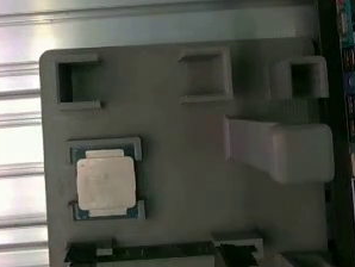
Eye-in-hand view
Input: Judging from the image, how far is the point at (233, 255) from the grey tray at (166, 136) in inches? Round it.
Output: 9 inches
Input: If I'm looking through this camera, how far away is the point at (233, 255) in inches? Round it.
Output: 6 inches
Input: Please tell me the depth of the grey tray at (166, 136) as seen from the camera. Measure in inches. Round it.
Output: 15 inches
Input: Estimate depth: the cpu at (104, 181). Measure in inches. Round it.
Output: 14 inches
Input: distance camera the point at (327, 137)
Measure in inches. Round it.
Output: 9 inches
